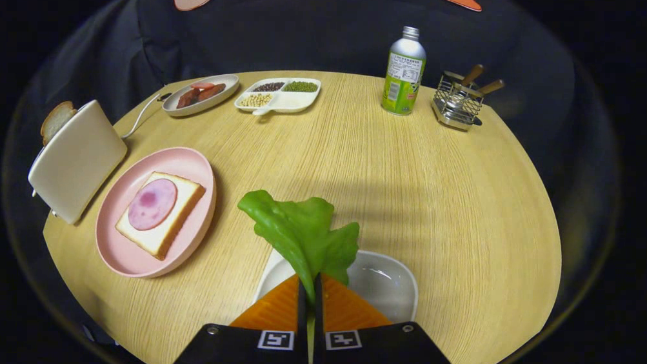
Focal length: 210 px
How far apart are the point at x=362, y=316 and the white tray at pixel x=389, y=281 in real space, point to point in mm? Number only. 100
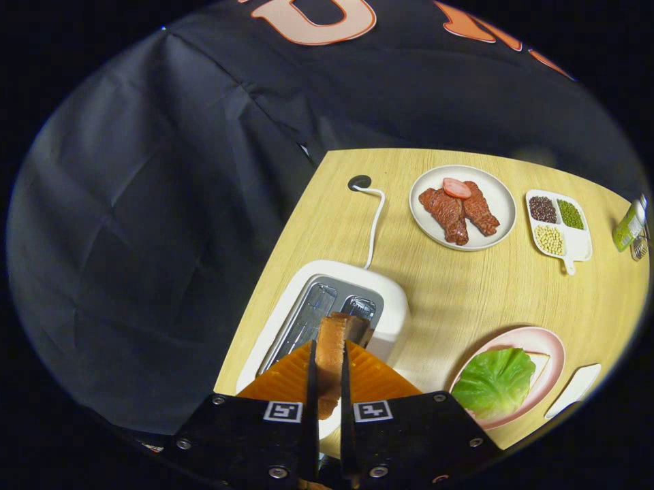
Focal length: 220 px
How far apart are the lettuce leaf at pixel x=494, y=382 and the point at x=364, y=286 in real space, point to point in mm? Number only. 261
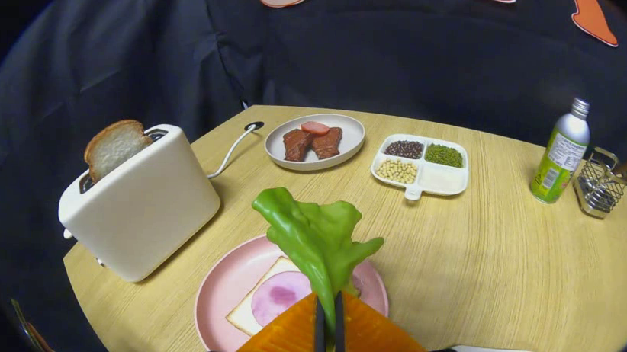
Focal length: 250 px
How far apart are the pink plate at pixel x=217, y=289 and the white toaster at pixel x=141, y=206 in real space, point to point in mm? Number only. 150
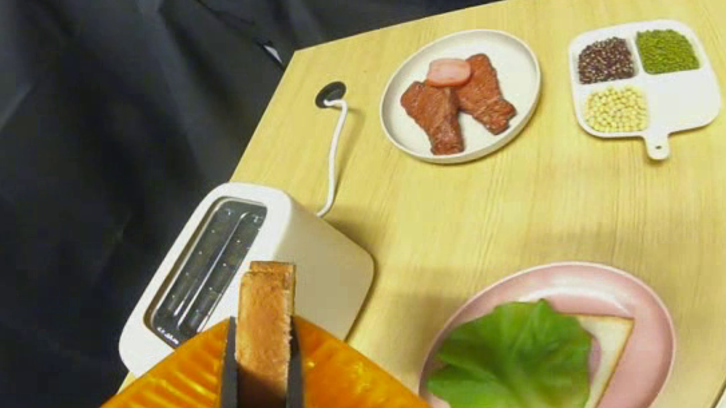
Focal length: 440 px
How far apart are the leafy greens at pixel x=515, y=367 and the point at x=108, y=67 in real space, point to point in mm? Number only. 992
